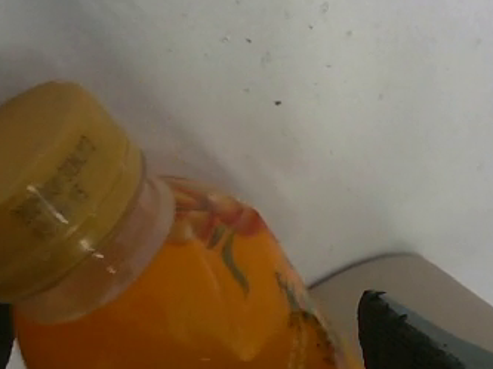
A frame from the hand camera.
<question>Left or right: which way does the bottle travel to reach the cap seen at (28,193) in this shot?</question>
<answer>left</answer>
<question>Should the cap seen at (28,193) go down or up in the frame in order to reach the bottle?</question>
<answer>down</answer>
